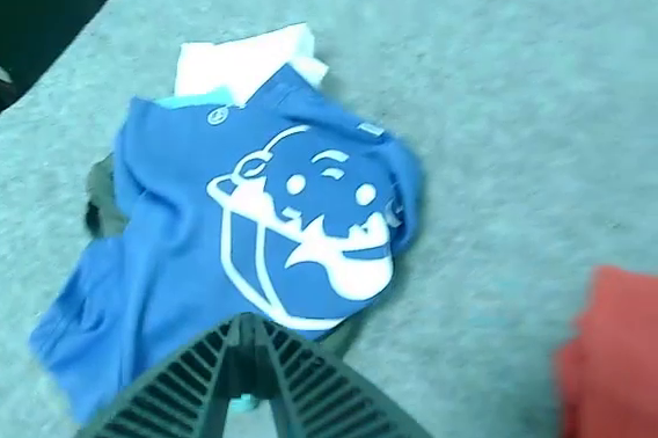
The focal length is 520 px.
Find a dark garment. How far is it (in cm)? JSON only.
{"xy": [103, 203], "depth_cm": 35.8}
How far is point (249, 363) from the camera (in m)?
0.121
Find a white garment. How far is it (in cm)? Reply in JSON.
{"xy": [240, 59], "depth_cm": 40.8}
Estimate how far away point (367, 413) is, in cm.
9.3
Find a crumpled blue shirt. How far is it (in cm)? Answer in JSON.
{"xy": [206, 216], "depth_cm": 30.7}
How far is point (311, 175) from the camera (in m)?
0.319
